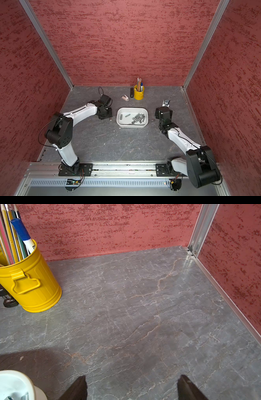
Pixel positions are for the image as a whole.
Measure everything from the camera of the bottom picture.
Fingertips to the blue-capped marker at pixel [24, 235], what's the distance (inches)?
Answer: 11.9 in
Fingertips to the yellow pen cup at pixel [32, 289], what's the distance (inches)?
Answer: 10.3 in
